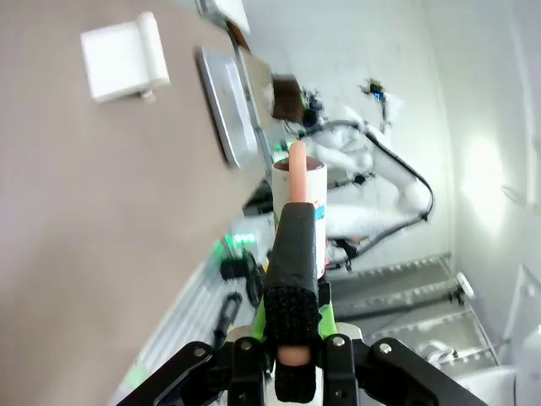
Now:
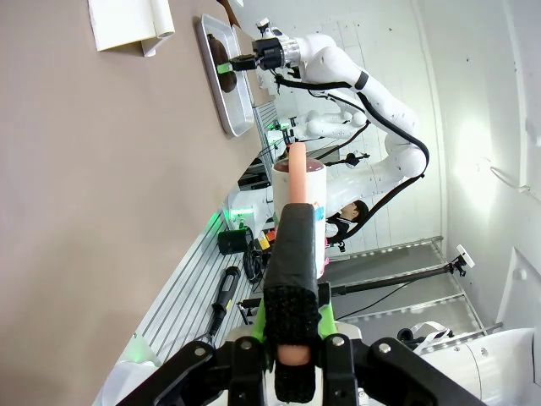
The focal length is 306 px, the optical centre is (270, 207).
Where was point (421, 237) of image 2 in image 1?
[429, 253]
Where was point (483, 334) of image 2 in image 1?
[490, 351]
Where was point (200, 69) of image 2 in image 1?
[201, 101]
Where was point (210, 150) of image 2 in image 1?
[211, 184]
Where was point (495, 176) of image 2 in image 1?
[504, 194]
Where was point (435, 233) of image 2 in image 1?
[443, 250]
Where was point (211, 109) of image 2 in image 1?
[212, 143]
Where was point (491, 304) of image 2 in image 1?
[498, 322]
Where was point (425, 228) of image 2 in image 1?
[433, 245]
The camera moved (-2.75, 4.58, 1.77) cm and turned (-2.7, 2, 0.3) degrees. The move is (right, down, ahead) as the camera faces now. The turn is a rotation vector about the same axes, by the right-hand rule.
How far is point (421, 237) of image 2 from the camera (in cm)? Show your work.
Same point in image 1: (429, 253)
Lens distortion: too large to triangulate
Estimated depth: about 424.1 cm
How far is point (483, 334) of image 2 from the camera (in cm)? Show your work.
Same point in image 1: (490, 351)
Lens distortion: too large to triangulate
Estimated depth: about 252.0 cm
